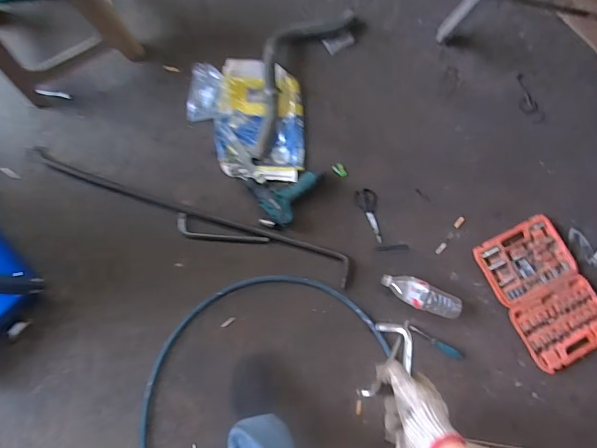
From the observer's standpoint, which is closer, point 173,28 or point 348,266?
point 348,266

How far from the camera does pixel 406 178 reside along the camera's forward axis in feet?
3.891

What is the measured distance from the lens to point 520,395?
1092mm

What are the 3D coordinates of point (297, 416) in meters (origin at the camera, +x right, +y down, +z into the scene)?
(-0.004, 0.520, 1.093)

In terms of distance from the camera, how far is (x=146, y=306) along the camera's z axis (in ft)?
3.652

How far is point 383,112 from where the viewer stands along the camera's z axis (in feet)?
3.983

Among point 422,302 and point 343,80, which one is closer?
point 422,302

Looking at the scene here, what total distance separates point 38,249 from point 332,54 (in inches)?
39.02

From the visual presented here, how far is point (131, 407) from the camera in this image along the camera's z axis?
3.494ft

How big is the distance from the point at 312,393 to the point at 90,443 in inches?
22.95

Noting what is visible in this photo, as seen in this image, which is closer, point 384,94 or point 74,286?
point 74,286

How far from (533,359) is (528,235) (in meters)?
0.339

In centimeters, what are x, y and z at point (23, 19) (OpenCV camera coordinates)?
(-85.0, -63.1, 124.6)

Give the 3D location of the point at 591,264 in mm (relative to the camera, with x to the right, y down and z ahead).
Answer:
(826, 114, 1138)

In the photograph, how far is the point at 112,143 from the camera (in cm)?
119.9

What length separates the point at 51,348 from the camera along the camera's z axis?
105.7 cm

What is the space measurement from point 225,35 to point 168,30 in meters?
0.175

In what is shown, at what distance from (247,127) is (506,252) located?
2.685 ft

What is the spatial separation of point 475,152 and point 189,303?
3.099 ft

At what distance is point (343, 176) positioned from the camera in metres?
1.170

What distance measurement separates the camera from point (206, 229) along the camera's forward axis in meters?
1.140
